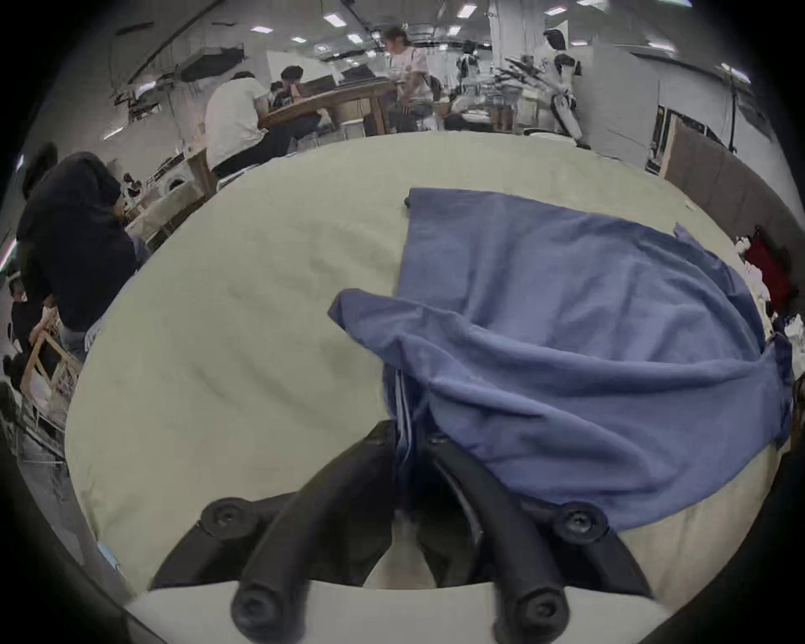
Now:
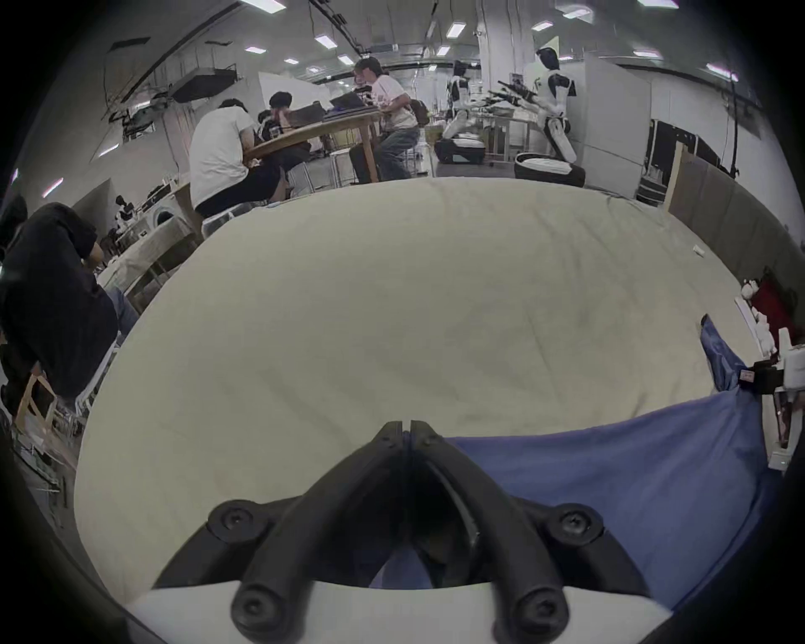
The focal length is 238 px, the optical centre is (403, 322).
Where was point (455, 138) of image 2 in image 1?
[464, 114]
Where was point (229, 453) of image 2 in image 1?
[249, 270]
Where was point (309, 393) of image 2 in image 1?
[328, 224]
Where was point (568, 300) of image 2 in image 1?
[540, 187]
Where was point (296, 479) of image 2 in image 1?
[308, 266]
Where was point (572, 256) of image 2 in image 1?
[549, 171]
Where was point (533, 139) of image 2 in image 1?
[543, 119]
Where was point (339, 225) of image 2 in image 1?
[354, 156]
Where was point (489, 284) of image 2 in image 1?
[474, 175]
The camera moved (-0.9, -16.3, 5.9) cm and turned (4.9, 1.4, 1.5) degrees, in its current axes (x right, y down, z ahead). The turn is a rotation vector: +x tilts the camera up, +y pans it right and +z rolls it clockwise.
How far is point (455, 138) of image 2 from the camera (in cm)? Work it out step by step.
Same point in image 1: (464, 114)
Lens distortion: too large to triangulate
Estimated depth ≈ 258.2 cm
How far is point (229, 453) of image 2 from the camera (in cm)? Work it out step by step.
Same point in image 1: (249, 270)
Lens distortion: too large to triangulate
Estimated depth ≈ 17.0 cm
